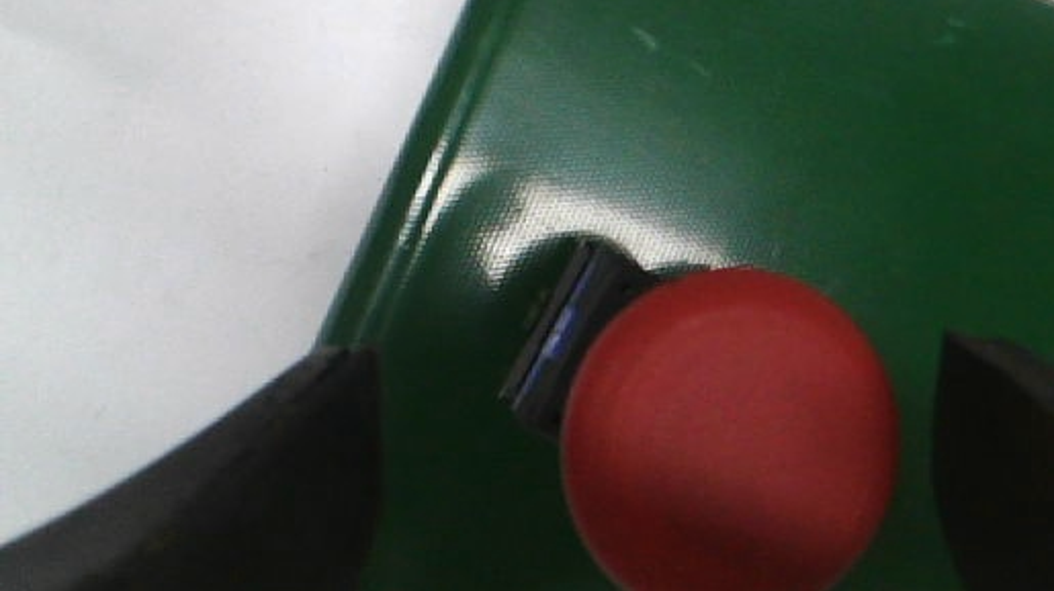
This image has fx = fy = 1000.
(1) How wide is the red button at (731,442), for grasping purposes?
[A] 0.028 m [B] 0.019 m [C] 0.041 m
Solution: C
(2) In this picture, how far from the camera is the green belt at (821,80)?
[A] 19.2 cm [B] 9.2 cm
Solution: A
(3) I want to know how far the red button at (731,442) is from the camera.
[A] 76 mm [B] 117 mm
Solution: B
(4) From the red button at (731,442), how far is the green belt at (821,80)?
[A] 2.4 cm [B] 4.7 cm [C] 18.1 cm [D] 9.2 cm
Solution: D
